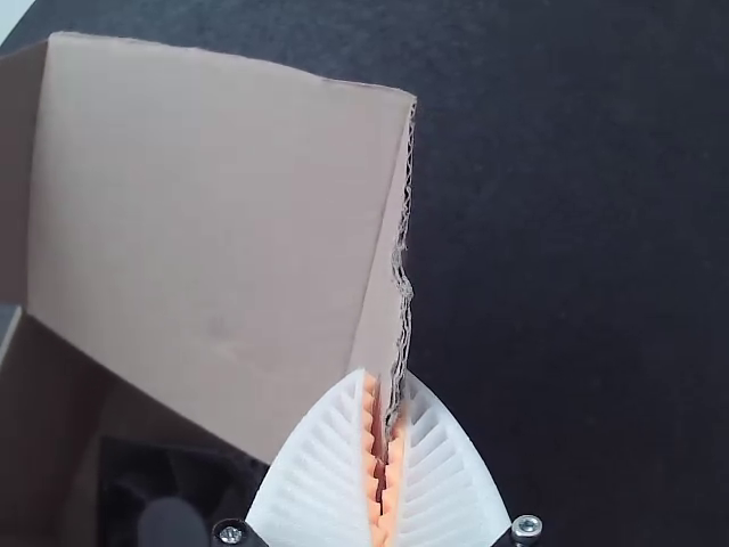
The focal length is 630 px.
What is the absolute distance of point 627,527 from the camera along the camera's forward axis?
0.251 meters

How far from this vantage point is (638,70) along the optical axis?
0.334m

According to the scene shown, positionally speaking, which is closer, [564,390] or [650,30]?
[564,390]

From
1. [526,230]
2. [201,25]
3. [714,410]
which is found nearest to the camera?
[714,410]

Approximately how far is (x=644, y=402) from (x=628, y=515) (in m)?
0.055

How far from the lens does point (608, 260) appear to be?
0.298 meters

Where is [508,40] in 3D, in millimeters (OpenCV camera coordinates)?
(85, -156, 360)

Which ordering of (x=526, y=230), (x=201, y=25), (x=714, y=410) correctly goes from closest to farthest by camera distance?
(x=714, y=410)
(x=526, y=230)
(x=201, y=25)

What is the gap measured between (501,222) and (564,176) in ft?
0.148

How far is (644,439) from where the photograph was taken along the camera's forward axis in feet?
0.865

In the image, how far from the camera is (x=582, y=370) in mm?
282

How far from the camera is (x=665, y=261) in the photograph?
11.44 inches

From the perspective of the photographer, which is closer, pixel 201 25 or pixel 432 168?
pixel 432 168

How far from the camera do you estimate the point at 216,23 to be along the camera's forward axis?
0.425 metres

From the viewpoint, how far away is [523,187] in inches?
12.70

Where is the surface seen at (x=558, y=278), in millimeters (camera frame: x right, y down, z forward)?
(92, -4, 301)

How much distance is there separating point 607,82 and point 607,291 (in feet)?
0.440

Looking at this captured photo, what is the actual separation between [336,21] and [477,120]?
0.133 metres

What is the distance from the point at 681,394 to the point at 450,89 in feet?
0.714

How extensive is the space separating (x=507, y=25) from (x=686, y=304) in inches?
8.24

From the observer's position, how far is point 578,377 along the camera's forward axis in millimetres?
282

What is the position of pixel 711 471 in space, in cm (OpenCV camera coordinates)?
(16.4, 8.9, 24.9)
